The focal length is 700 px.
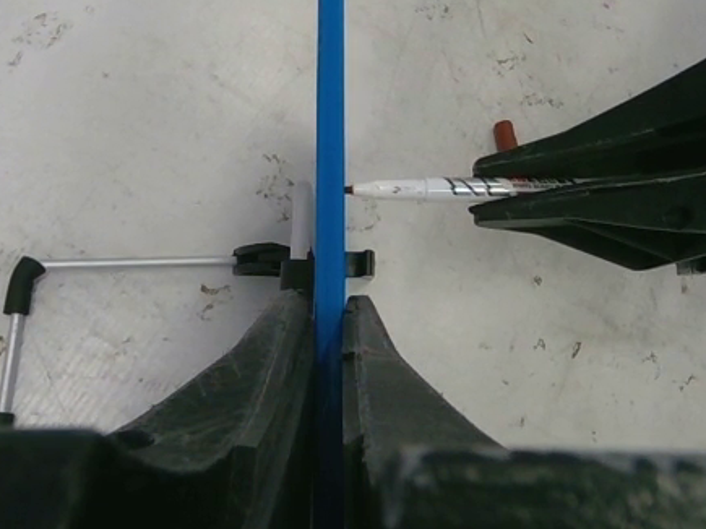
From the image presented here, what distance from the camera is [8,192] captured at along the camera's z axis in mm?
324

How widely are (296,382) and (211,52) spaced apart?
313mm

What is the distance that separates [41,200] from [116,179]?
0.117 ft

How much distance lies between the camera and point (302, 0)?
40.4 cm

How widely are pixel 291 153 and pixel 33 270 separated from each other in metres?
0.141

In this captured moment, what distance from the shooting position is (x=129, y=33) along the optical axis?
1.190ft

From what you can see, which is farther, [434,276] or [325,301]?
[434,276]

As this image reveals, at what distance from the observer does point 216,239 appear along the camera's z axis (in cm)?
35.2

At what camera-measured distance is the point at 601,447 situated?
0.395 meters

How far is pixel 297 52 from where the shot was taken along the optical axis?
1.292 ft

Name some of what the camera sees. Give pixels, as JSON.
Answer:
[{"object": "bent wire stand leg", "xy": [122, 265]}]

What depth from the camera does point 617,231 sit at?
27.6 cm

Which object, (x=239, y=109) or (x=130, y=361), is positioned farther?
(x=239, y=109)

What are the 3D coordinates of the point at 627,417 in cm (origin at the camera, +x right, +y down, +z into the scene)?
(15.7, 8.7, 40.6)

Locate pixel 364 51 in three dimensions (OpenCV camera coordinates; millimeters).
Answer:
(7, -126, 409)

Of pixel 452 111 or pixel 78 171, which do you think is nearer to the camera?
pixel 78 171

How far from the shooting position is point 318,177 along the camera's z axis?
0.134 m

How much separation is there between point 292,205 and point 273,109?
57 mm
